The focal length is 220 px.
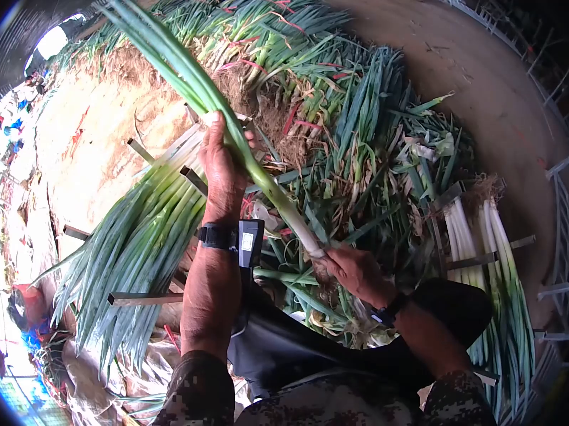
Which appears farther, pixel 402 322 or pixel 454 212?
pixel 454 212

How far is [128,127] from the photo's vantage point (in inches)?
45.37

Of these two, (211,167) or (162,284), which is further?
(162,284)

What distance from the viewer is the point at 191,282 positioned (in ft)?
0.955

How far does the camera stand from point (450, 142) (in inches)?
27.67

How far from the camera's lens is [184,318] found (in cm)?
26.7

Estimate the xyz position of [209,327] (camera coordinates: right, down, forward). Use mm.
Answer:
(-106, 163, 267)

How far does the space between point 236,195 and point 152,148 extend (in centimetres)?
108.8

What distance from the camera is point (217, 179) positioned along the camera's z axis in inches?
12.11

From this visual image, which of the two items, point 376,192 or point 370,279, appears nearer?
point 370,279

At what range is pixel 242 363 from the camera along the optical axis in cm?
34.5

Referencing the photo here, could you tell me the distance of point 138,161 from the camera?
1.050 metres

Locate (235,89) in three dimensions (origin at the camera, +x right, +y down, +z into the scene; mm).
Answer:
(-231, -590, 906)

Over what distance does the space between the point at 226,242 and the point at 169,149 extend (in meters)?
0.563

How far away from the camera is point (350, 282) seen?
370 millimetres

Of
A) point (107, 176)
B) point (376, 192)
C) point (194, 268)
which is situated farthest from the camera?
point (107, 176)

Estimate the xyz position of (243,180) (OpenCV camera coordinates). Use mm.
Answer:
(-64, -51, 341)

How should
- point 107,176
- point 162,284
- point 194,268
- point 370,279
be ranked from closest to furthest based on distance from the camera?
point 194,268 < point 370,279 < point 162,284 < point 107,176

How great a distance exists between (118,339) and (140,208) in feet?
1.476

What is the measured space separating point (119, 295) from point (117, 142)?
4.122 ft

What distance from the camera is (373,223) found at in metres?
0.784

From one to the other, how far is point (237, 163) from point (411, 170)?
2.395 ft

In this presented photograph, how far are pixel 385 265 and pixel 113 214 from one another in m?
0.990
